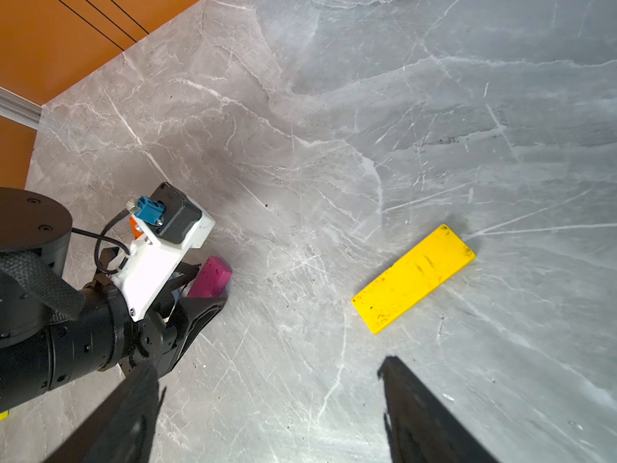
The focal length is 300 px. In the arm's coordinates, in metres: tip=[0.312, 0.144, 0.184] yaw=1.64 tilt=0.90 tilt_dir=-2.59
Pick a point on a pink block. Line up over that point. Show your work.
Pink block: at (214, 275)
Going straight down, the gripper lands at: (381, 335)
Gap right in the picture ~ -0.162 m
Gap up in the picture ~ 0.048 m
Picture right, in the arm's axes = (cos(yaw), sin(yaw)) = (cos(1.64), sin(1.64)) = (-0.069, 0.998)
Picture up, in the arm's axes = (-sin(yaw), cos(yaw)) = (-0.998, -0.069)
Move = gap right * picture right + gap up * picture up = -0.162 * (-0.069, 0.998) + 0.048 * (-0.998, -0.069) = (-0.037, -0.165) m
Goal = tip + move = (0.312, 0.144) + (-0.037, -0.165) = (0.275, -0.021) m
Distance to move = sqrt((-0.037)**2 + (-0.165)**2) = 0.169 m
Already lined up (within 0.02 m)? 0.169 >= 0.02, so no
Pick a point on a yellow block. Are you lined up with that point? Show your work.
Yellow block: at (433, 261)
Going straight down, the gripper lands at: (381, 335)
Gap right in the picture ~ 0.045 m
Gap up in the picture ~ 0.051 m
Picture right, in the arm's axes = (cos(yaw), sin(yaw)) = (cos(1.64), sin(1.64)) = (-0.069, 0.998)
Picture up, in the arm's axes = (-sin(yaw), cos(yaw)) = (-0.998, -0.069)
Move = gap right * picture right + gap up * picture up = 0.045 * (-0.069, 0.998) + 0.051 * (-0.998, -0.069) = (-0.054, 0.041) m
Goal = tip + move = (0.312, 0.144) + (-0.054, 0.041) = (0.258, 0.185) m
Distance to move = sqrt((-0.054)**2 + 0.041**2) = 0.068 m
Lined up (within 0.02 m)? 0.068 >= 0.02, so no
